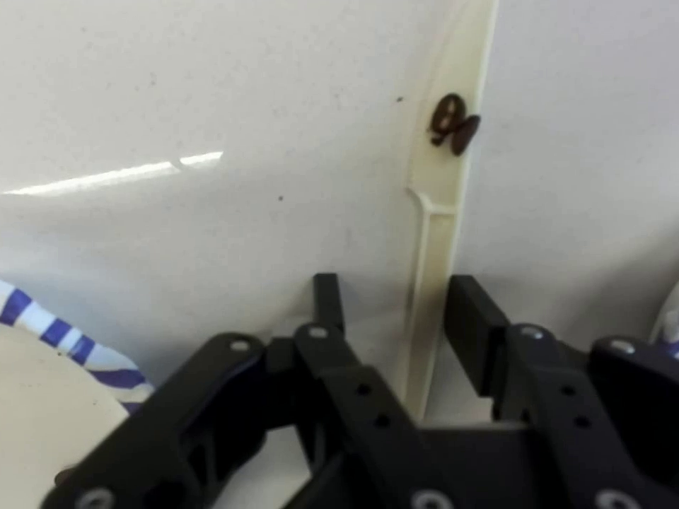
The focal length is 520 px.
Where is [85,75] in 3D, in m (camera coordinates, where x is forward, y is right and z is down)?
(0.138, -0.070, -0.049)

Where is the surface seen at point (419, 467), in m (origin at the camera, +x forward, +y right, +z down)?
(0.076, 0.011, 0.031)

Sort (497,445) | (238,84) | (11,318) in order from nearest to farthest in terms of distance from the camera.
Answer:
(497,445)
(11,318)
(238,84)

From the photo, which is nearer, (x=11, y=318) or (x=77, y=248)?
(x=11, y=318)

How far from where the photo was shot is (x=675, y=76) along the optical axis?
158mm

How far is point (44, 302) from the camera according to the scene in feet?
0.520

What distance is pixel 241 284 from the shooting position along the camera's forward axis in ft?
0.540

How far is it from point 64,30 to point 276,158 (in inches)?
2.59

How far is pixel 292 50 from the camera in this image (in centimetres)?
14.3

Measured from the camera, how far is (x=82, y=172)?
0.146 m

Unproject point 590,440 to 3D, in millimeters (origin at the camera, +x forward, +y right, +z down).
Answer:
(86, 40, 30)

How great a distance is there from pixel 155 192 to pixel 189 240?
18 millimetres

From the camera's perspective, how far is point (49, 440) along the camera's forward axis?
175 mm

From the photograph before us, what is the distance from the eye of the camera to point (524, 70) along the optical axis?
0.500ft

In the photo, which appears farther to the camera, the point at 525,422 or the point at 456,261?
the point at 456,261

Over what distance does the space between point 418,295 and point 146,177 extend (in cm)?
9.3

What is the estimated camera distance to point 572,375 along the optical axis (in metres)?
0.105

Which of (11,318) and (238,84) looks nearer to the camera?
(11,318)

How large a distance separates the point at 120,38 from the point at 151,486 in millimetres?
115

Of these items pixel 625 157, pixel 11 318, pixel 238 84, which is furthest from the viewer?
pixel 625 157

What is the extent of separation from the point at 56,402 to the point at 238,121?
0.114 metres

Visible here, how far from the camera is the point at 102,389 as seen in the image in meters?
0.171

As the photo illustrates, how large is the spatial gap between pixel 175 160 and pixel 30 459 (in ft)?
0.397
